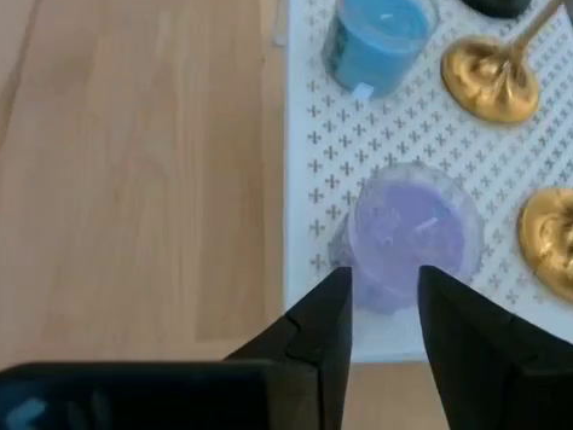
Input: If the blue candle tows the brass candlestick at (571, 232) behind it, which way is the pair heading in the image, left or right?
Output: Left
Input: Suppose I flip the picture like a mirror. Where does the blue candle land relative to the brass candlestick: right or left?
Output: Right
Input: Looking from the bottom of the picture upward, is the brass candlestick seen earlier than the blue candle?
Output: Yes
